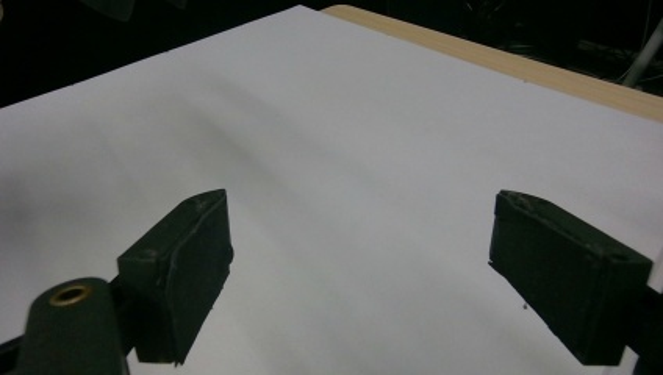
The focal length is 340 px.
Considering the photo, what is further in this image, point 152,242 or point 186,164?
point 186,164

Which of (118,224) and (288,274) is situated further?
(118,224)

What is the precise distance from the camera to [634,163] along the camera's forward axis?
27.3cm

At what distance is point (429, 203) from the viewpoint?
258 mm

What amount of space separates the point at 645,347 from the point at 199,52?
0.527 meters

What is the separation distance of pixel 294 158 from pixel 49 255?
19.8 cm

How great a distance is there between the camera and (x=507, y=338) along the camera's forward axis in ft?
0.614

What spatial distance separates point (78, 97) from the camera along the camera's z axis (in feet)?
1.335

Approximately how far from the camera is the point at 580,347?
2.66 inches

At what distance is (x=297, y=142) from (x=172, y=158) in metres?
0.117

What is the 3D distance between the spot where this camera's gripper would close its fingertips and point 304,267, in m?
0.126

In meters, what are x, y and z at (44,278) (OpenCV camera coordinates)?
(-0.197, 0.064, 0.232)

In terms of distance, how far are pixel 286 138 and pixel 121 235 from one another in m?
0.160

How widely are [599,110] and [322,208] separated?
0.944 ft

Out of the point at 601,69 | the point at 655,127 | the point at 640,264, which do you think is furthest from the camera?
the point at 601,69

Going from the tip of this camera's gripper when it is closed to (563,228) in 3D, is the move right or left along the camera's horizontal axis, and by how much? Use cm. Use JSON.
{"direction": "right", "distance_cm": 4.1}

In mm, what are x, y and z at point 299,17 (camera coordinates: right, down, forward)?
(-50, -272, 544)

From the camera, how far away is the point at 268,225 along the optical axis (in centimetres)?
25.4

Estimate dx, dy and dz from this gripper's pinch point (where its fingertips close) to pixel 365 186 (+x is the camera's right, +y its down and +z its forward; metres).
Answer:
(0.019, -0.007, 0.163)

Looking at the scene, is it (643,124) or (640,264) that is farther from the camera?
(643,124)

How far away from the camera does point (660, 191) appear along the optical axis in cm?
25.2

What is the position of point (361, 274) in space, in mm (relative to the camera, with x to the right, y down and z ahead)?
(20, 57, 221)

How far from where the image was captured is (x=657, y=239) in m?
0.224

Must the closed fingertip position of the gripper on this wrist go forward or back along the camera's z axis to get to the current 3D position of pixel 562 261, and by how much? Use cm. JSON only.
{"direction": "back", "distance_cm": 4.1}

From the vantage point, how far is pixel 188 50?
0.484 metres

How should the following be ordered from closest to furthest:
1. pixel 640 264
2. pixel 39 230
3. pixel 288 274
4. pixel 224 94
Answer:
pixel 640 264
pixel 288 274
pixel 39 230
pixel 224 94

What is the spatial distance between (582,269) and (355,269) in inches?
6.48
